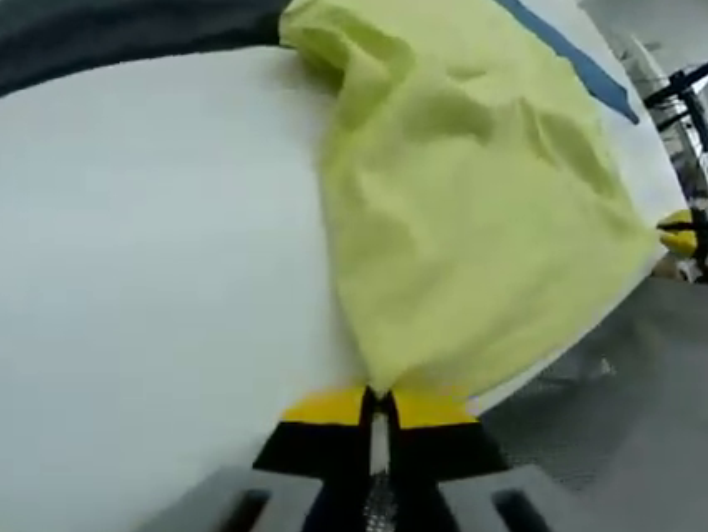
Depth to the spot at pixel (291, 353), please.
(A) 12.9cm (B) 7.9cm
(A) 12.9cm

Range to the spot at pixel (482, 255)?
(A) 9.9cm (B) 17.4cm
(B) 17.4cm

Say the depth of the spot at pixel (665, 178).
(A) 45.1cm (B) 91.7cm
(A) 45.1cm

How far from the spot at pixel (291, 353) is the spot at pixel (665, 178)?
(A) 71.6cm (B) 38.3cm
(A) 71.6cm

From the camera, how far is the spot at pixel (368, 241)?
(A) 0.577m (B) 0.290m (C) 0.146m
(C) 0.146m

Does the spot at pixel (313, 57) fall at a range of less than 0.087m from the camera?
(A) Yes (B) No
(B) No

